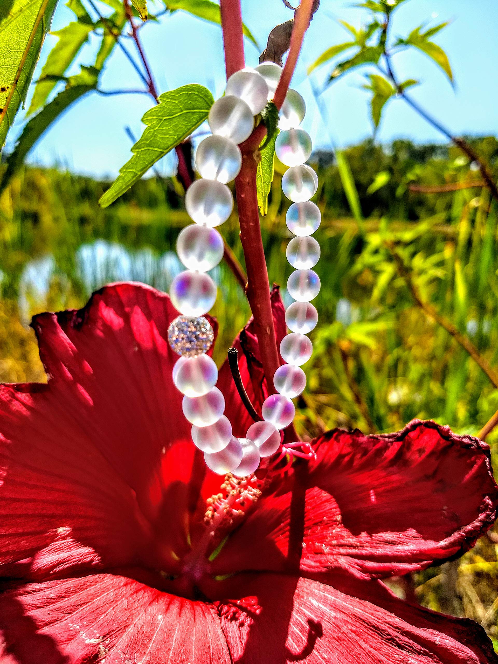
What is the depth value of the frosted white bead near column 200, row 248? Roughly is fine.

13cm

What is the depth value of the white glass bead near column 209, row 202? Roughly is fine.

13cm

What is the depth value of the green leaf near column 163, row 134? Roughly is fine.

13cm

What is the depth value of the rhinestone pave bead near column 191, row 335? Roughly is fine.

14cm

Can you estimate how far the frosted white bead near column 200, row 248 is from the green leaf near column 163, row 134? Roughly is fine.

2cm

